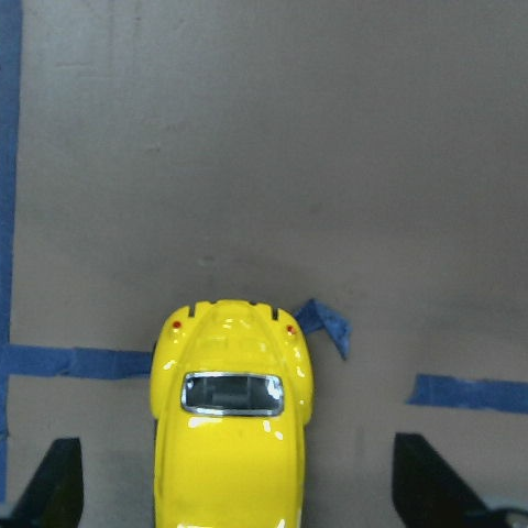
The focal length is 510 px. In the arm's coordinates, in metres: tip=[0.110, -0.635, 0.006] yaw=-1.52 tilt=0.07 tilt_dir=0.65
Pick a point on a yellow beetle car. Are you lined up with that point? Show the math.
Yellow beetle car: at (232, 385)
Spot straight below the gripper: (235, 451)
Error right in the picture ≈ -0.002 m
Error up in the picture ≈ 0.029 m
Picture right, in the arm's axes = (cos(yaw), sin(yaw)) = (cos(-1.52), sin(-1.52)) = (0.051, -0.999)
Picture up, in the arm's axes = (-sin(yaw), cos(yaw)) = (0.999, 0.051)
Move = error right × picture right + error up × picture up = -0.002 × (0.051, -0.999) + 0.029 × (0.999, 0.051) = (0.029, 0.003) m
Target = tip + move = (0.110, -0.635) + (0.029, 0.003) = (0.139, -0.632) m
Distance to move = √(0.029² + 0.003²) = 0.029 m
Lined up (within 0.02 m)? 0.029 ≥ 0.02, so no
